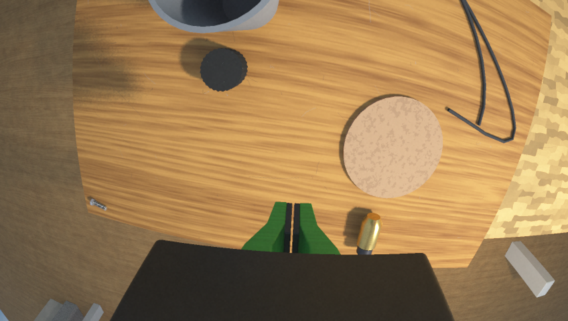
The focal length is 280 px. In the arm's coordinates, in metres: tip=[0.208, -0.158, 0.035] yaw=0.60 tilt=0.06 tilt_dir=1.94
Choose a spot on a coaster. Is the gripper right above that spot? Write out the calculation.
Coaster: at (392, 146)
Spot straight below the gripper: (294, 139)
Offset right in the picture ≈ 0.091 m
Offset up in the picture ≈ -0.002 m
Picture right, in the arm's axes = (cos(yaw), sin(yaw)) = (cos(0.60), sin(0.60)) = (0.825, 0.565)
Picture up, in the arm's axes = (-sin(yaw), cos(yaw)) = (-0.565, 0.825)
Move = offset right × picture right + offset up × picture up = 0.091 × (0.825, 0.565) + (-0.002) × (-0.565, 0.825) = (0.076, 0.050) m
Target = tip + move = (0.208, -0.158) + (0.076, 0.050) = (0.284, -0.108) m
Distance to move = √(0.076² + 0.050²) = 0.091 m
Lined up (within 0.02 m)? 0.091 ≥ 0.02, so no
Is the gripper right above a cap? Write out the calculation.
Cap: at (223, 69)
Spot straight below the gripper: (294, 139)
Offset right in the picture ≈ -0.056 m
Offset up in the picture ≈ 0.061 m
Picture right, in the arm's axes = (cos(yaw), sin(yaw)) = (cos(0.60), sin(0.60)) = (0.825, 0.565)
Picture up, in the arm's axes = (-sin(yaw), cos(yaw)) = (-0.565, 0.825)
Move = offset right × picture right + offset up × picture up = -0.056 × (0.825, 0.565) + 0.061 × (-0.565, 0.825) = (-0.081, 0.019) m
Target = tip + move = (0.208, -0.158) + (-0.081, 0.019) = (0.127, -0.139) m
Distance to move = √((-0.081)² + 0.019²) = 0.083 m
Lined up (within 0.02 m)? 0.083 ≥ 0.02, so no
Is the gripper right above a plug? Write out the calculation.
Plug: at (368, 233)
Spot straight below the gripper: (294, 139)
Offset right in the picture ≈ 0.077 m
Offset up in the picture ≈ -0.087 m
Picture right, in the arm's axes = (cos(yaw), sin(yaw)) = (cos(0.60), sin(0.60)) = (0.825, 0.565)
Picture up, in the arm's axes = (-sin(yaw), cos(yaw)) = (-0.565, 0.825)
Move = offset right × picture right + offset up × picture up = 0.077 × (0.825, 0.565) + (-0.087) × (-0.565, 0.825) = (0.113, -0.028) m
Target = tip + move = (0.208, -0.158) + (0.113, -0.028) = (0.321, -0.186) m
Distance to move = √(0.113² + (-0.028)²) = 0.116 m
Lined up (within 0.02 m)? 0.116 ≥ 0.02, so no
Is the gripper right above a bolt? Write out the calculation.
Bolt: at (97, 204)
Spot straight below the gripper: (294, 139)
Offset right in the picture ≈ -0.232 m
Offset up in the picture ≈ -0.086 m
Picture right, in the arm's axes = (cos(yaw), sin(yaw)) = (cos(0.60), sin(0.60)) = (0.825, 0.565)
Picture up, in the arm's axes = (-sin(yaw), cos(yaw)) = (-0.565, 0.825)
Move = offset right × picture right + offset up × picture up = -0.232 × (0.825, 0.565) + (-0.086) × (-0.565, 0.825) = (-0.143, -0.202) m
Target = tip + move = (0.208, -0.158) + (-0.143, -0.202) = (0.065, -0.360) m
Distance to move = √((-0.143)² + (-0.202)²) = 0.247 m
Lined up (within 0.02 m)? 0.247 ≥ 0.02, so no
